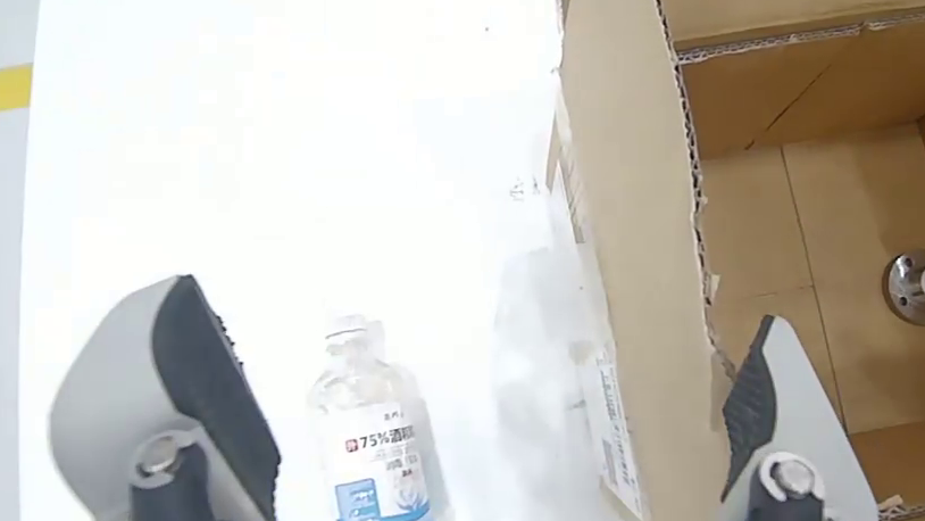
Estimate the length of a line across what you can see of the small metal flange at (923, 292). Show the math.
Physical size ≈ 5.4 cm
Edges: (923, 250), (923, 325)
Size in pixels = 325 - 250 = 75 px
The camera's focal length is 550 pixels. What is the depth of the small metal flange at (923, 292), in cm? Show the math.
Distance = focal length × physical size / size in pixels = 550 × 5.4 / 75 = 39.6 cm
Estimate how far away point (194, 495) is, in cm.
7.7
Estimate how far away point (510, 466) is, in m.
0.396
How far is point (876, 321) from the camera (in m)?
0.385
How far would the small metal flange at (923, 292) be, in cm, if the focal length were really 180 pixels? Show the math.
Distance = focal length × physical size / size in pixels = 180 × 5.4 / 75 = 13.0 cm
